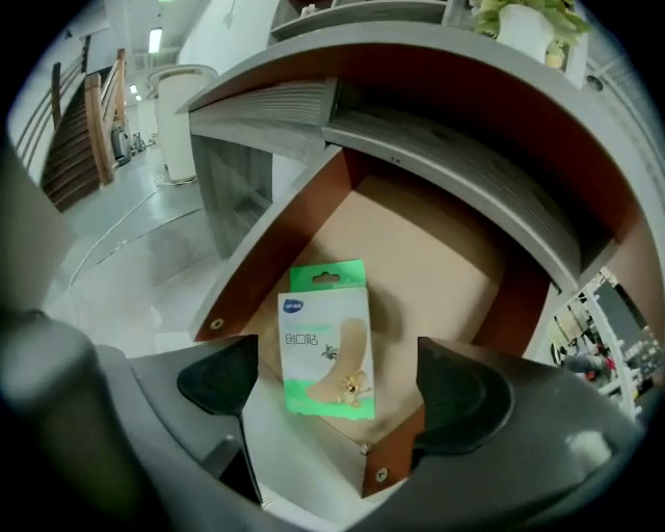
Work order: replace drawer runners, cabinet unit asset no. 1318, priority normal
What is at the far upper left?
A staircase with railings
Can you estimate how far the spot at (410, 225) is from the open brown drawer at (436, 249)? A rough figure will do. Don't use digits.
Three centimetres
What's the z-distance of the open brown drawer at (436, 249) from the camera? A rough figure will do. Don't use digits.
Thirteen centimetres
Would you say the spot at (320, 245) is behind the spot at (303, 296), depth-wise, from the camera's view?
Yep
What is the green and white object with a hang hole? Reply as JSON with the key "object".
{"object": "box of adhesive bandages"}
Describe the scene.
A gripper with two dark fingertips is positioned over an open drawer holding a small package. The drawer belongs to a grey piece of furniture with a potted plant on top. Behind it is a bright indoor space with a pale floor and stairs.
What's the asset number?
1318
